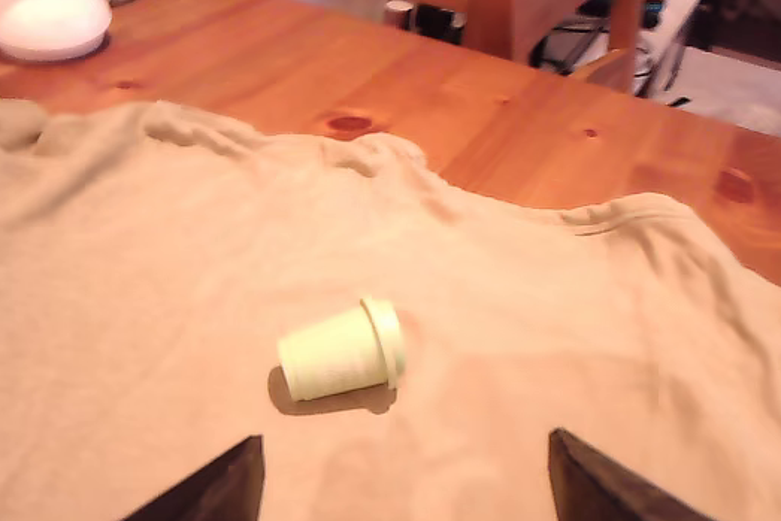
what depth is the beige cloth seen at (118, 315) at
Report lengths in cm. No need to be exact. 27 cm
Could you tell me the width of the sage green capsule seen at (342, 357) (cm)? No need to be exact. 3 cm
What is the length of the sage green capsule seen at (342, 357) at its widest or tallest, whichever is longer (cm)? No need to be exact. 5 cm
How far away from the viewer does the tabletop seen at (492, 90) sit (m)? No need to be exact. 0.46 m
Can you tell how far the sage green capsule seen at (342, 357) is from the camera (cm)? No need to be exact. 24 cm
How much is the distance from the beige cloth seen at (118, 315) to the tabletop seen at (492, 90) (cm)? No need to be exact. 30 cm
